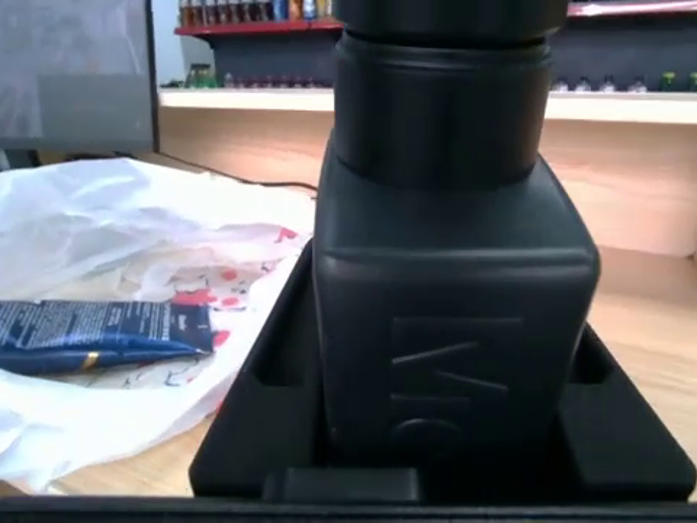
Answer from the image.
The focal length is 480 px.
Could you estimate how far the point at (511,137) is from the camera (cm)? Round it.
7 centimetres or so.

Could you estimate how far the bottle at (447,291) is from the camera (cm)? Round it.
6 centimetres or so.

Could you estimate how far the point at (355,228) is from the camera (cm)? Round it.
6 centimetres or so.

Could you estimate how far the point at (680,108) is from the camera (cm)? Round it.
40 centimetres or so.

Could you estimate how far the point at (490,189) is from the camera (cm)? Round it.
7 centimetres or so.

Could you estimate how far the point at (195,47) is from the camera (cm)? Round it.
256 centimetres or so.

